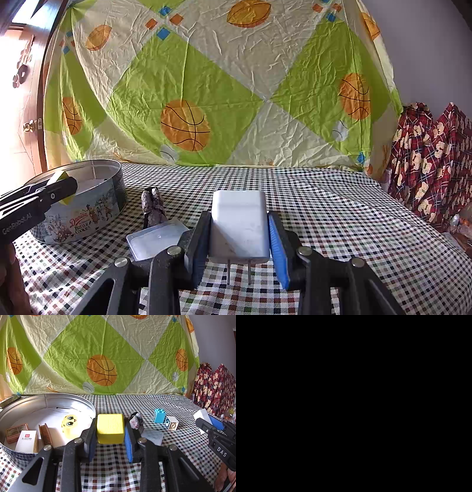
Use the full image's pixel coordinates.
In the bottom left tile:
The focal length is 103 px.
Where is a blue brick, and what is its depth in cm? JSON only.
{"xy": [159, 415], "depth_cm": 30.3}
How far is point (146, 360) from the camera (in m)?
0.52
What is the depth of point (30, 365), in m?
0.41
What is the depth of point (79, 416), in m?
0.30
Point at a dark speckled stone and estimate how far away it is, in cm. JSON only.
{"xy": [136, 421], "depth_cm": 21.4}
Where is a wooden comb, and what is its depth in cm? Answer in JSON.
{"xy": [45, 434], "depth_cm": 18.8}
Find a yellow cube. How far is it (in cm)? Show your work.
Position in the image: (110, 428)
Edges: (96, 429), (124, 429)
Span in pixels = 124 - 96 = 28 px
Actual span ≈ 2.8 cm
Depth = focal length × actual span / span in pixels = 103 × 2.8 / 28 = 10.3 cm
